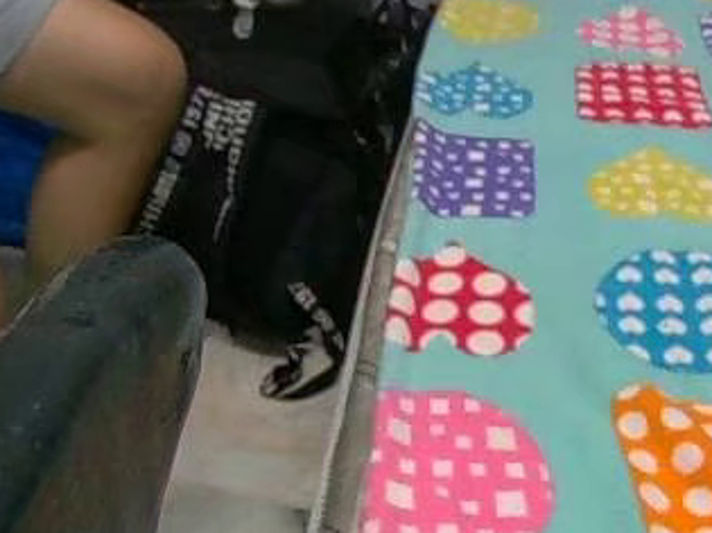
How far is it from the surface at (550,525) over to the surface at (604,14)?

~757 mm

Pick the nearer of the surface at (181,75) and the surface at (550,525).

The surface at (550,525)

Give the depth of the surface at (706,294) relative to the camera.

~661 mm

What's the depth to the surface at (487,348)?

~623 mm

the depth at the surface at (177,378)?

~98 mm

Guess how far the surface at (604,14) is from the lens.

~1084 mm

